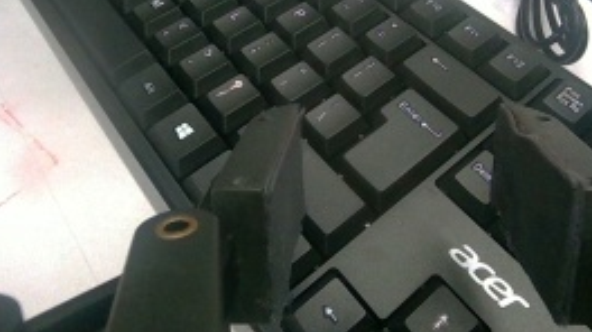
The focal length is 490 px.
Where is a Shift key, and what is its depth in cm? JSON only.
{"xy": [391, 160], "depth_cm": 14.1}
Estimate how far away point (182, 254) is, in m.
0.06
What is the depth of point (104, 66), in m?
0.17
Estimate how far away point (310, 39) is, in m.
0.17
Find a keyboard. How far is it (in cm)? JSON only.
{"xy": [225, 7], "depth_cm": 18.5}
